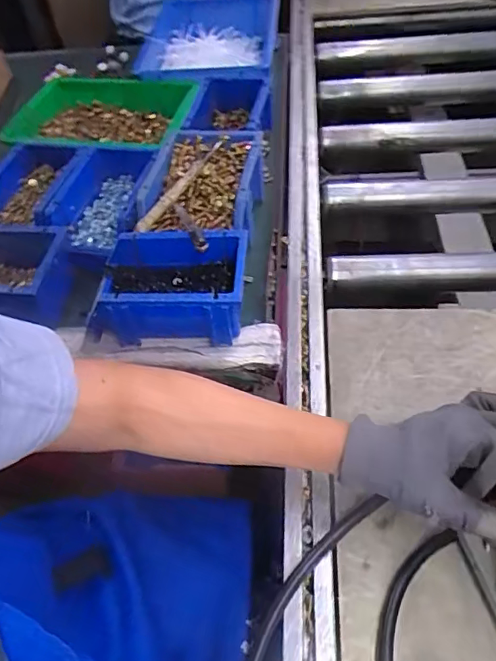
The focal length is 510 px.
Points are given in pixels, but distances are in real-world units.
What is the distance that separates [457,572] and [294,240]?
1.349ft

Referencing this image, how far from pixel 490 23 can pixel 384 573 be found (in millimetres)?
1181

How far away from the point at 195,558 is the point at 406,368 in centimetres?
29.5

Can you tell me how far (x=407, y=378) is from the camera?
506mm

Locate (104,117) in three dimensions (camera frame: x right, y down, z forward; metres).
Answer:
(-0.227, -0.337, 0.800)

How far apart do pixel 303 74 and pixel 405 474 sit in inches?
32.21

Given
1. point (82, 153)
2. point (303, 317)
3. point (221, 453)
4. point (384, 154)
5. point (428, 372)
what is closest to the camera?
point (221, 453)

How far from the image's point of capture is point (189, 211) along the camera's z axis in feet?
1.952

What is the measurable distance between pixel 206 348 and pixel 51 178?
0.363m

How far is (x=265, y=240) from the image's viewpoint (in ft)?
2.031

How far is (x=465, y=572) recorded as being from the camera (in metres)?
0.396

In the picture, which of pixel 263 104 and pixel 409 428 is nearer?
pixel 409 428

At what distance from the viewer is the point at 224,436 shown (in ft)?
1.324

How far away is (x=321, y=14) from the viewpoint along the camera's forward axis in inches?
45.18

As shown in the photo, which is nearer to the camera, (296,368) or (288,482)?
(288,482)

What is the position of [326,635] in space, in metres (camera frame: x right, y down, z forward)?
(0.059, 0.230, 0.381)

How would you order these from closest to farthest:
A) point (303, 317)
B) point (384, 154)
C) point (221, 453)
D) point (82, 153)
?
point (221, 453), point (303, 317), point (82, 153), point (384, 154)

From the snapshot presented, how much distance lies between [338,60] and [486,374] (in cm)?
79.2

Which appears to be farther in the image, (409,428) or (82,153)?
(82,153)

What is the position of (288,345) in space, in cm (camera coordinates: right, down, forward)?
(4.4, 1.6, 54.0)

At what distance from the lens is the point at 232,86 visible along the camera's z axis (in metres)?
0.747

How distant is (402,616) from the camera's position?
38.5 cm

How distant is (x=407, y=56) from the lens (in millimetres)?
996
